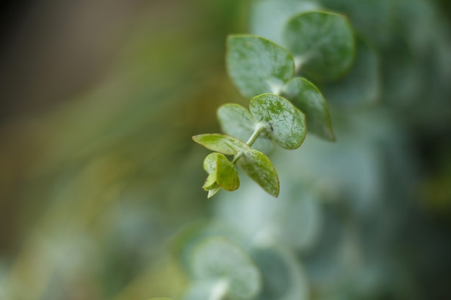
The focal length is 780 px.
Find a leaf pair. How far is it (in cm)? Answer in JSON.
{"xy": [228, 168], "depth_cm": 25.6}
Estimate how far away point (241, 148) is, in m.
0.260
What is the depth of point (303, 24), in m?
0.314
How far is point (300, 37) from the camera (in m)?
0.317
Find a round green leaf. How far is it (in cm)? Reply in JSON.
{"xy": [320, 44], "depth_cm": 31.7}
